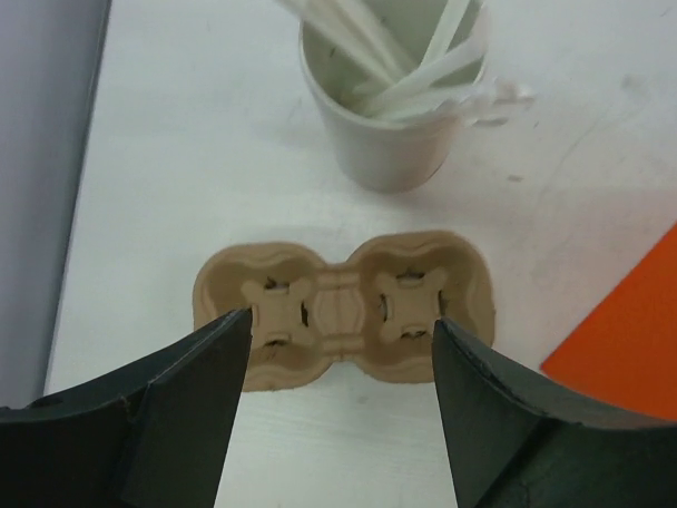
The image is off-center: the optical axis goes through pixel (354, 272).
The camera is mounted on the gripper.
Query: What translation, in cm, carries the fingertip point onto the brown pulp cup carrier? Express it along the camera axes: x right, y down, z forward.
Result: [1.5, 1.1, 16.8]
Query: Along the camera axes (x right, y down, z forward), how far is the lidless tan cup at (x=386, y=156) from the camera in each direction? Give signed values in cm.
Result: [2.1, -7.5, 28.5]
